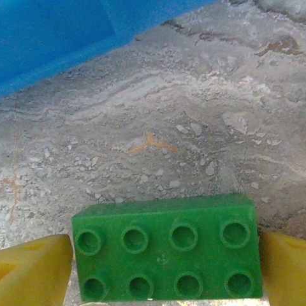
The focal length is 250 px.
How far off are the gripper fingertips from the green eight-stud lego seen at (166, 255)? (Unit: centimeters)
Around 1.0 cm to the green eight-stud lego seen at (166, 255).
